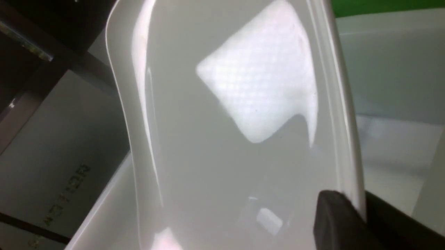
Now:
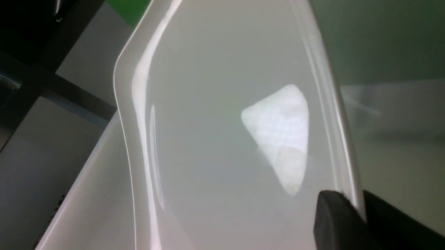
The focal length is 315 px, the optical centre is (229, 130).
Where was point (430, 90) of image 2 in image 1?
[417, 131]
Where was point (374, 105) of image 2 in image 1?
[371, 136]
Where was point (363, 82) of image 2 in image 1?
[365, 114]
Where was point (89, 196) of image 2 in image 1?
[130, 180]
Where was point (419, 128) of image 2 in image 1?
[402, 162]
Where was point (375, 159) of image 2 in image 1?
[365, 181]
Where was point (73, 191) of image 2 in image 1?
[118, 175]
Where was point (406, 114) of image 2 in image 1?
[395, 148]
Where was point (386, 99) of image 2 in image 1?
[381, 132]
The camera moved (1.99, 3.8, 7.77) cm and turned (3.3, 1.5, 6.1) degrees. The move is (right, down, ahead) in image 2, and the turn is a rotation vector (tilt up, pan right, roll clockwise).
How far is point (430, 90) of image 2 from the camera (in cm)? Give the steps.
Same point in image 1: (417, 131)
Lens distortion: small
Without the rotation = (417, 131) rotated by (-3.3, -1.5, -6.1) degrees = (406, 130)
Disparity in y = 130 − 90 = 40 px
Pixels from centre = 130 − 130 = 0 px
Depth = (focal length × move down − pixels from centre × move ahead) ÷ disparity = (315 × 3.8 − 0 × 7.77) ÷ 40 = (1197 − 0) ÷ 40 = 1197 ÷ 40 = 29.9 cm
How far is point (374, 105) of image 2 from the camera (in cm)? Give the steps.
Same point in image 1: (371, 136)
Lens distortion: small
Without the rotation = (371, 136) rotated by (-3.3, -1.5, -6.1) degrees = (362, 139)
Disparity in y = 139 − 105 = 34 px
Pixels from centre = 139 − 130 = 9 px
Depth = (focal length × move down − pixels from centre × move ahead) ÷ disparity = (315 × 3.8 − 9 × 7.77) ÷ 34 = (1197 − 69.93) ÷ 34 = 1127.07 ÷ 34 = 33.1 cm
